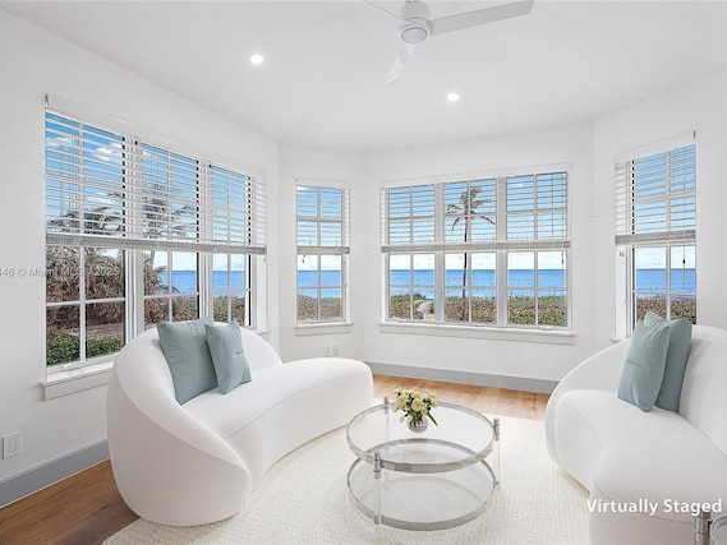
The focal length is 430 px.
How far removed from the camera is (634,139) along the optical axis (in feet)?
12.1

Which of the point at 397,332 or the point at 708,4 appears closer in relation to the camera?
the point at 708,4

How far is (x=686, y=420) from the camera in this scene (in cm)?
217

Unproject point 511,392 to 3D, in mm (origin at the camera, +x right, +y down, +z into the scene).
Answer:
(1501, 1216, 4318)

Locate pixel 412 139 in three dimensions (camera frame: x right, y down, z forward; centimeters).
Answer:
(53, -145, 466)

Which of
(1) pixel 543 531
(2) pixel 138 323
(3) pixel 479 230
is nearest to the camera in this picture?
(1) pixel 543 531

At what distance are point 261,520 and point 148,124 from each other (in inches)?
112

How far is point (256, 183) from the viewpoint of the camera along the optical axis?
4424mm

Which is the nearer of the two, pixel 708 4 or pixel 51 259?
pixel 708 4

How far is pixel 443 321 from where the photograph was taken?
485 cm

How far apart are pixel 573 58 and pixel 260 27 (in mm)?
2069

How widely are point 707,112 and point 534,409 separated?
8.79 ft

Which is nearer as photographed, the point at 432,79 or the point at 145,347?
the point at 145,347

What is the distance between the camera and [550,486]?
240 cm

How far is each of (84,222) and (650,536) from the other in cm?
341

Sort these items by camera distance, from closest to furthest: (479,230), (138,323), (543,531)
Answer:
(543,531) < (138,323) < (479,230)

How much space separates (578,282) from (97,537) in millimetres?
4182

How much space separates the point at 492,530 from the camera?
79.4 inches

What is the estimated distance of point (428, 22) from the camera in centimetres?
210

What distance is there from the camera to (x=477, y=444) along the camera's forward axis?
232 centimetres

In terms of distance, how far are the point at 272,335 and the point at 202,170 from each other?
184cm

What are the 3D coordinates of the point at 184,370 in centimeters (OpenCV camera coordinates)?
(-108, 59, 258)

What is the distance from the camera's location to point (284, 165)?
4.78 metres
